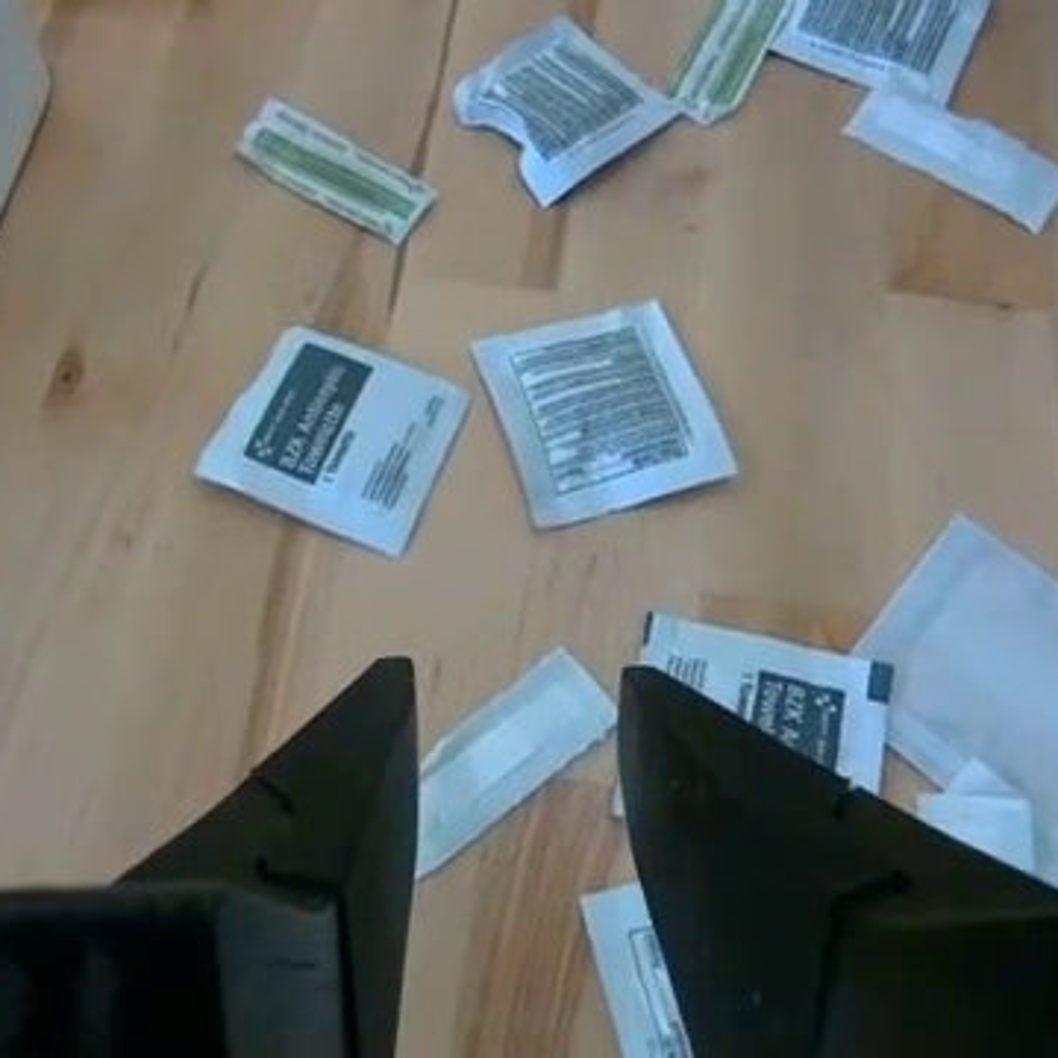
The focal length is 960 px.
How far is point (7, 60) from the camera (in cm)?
26.3
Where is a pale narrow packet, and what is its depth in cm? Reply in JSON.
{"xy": [504, 753], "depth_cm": 21.4}
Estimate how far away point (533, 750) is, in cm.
21.4
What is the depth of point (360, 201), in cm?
27.1
